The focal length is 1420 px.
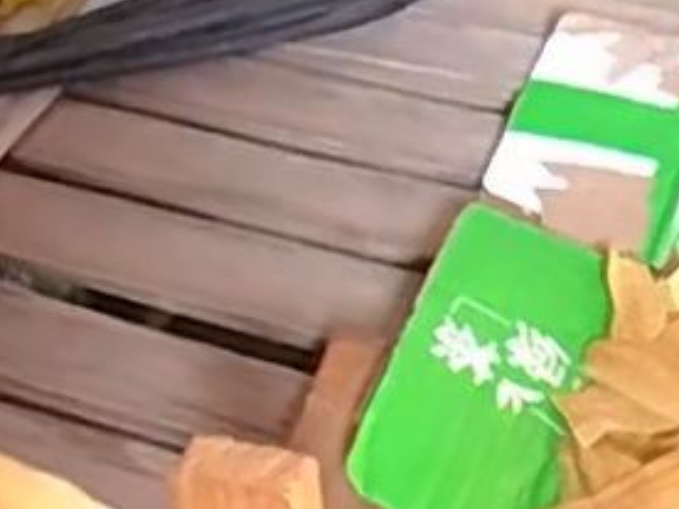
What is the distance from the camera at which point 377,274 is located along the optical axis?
0.697 m

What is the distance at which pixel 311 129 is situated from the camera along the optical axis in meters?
0.784

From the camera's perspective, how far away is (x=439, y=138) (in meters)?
0.775

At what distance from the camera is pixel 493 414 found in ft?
1.958

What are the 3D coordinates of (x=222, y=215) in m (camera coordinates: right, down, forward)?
(-0.060, -0.020, 0.721)

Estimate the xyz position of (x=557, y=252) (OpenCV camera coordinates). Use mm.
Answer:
(101, -2, 668)

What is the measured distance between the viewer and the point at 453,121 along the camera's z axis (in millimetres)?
783

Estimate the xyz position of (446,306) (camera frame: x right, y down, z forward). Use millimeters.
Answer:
(46, 22, 621)

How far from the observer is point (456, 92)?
799 millimetres

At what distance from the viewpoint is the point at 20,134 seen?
2.541 feet

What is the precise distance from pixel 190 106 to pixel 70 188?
9.6 centimetres

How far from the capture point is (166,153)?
0.755 m

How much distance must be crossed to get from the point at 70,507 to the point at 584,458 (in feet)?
1.583

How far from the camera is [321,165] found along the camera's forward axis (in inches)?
29.73

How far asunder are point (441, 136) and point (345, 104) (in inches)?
2.38

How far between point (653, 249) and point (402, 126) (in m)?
0.162
